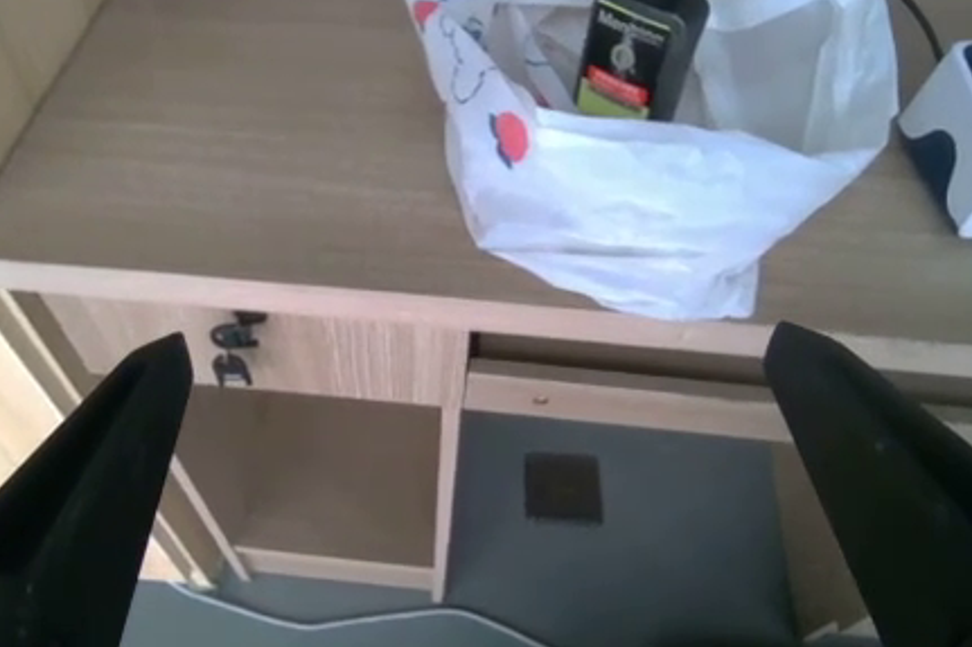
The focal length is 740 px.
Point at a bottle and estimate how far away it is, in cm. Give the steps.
Location: (646, 48)
Edges: (586, 30), (692, 53)
Size in the image = √((692 − 586)² + (53 − 30)²) = 108 px
Actual size ≈ 6.4 cm
Depth = focal length × actual size ÷ size in the image = 740 × 6.4 ÷ 108 = 43.9 cm
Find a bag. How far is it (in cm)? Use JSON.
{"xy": [657, 149], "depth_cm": 36.3}
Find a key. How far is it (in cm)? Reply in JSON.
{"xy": [231, 364], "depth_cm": 49.7}
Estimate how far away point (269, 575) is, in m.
1.067
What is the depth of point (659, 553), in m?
1.087
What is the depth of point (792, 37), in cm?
50.3
